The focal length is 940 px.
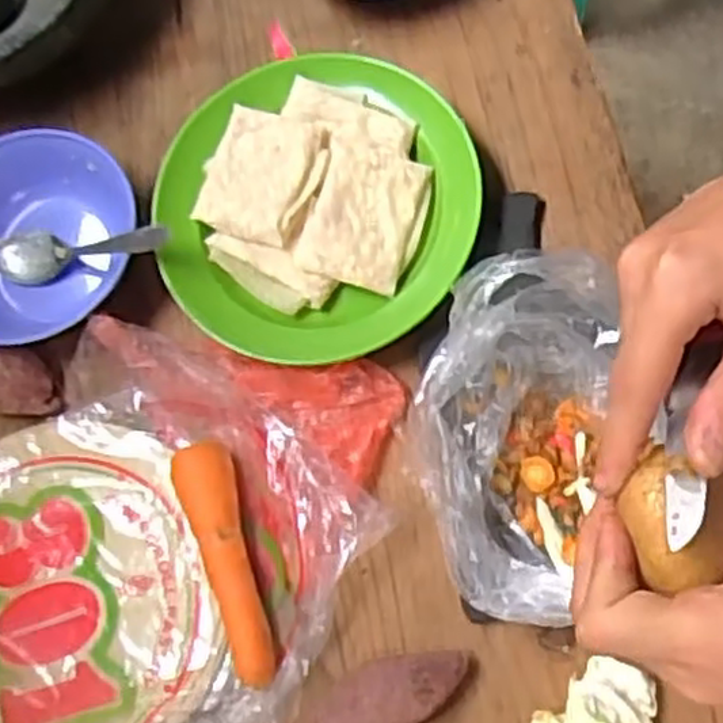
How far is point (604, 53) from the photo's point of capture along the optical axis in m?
1.662

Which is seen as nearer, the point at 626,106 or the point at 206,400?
the point at 206,400

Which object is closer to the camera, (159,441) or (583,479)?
(583,479)

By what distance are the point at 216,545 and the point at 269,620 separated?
0.056 metres

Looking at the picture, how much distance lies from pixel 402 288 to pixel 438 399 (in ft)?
0.404

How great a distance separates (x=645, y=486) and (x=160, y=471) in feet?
1.293

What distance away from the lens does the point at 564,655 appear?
55.1cm

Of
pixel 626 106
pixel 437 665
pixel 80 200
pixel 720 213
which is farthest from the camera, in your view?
pixel 626 106

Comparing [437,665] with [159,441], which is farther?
[159,441]

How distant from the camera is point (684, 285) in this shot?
30.3 cm

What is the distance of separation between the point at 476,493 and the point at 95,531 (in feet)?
0.847

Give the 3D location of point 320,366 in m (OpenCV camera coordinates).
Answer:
(-0.025, 0.003, 0.605)

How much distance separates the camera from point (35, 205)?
71.4cm

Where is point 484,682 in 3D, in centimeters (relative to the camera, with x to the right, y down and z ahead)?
(7.4, 19.2, 55.8)

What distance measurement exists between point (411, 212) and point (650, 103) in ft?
3.946

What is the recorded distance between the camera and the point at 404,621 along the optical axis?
0.575m

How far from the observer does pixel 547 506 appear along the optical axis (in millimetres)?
554

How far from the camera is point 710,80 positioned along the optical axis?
1659 mm

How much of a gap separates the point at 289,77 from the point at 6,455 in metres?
0.327

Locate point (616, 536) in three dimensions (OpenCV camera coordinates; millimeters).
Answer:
(90, 62, 325)

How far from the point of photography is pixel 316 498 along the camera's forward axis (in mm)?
589

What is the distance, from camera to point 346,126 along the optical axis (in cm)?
65.0

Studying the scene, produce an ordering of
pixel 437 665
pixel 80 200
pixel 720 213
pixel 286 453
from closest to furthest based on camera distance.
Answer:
pixel 720 213, pixel 437 665, pixel 286 453, pixel 80 200
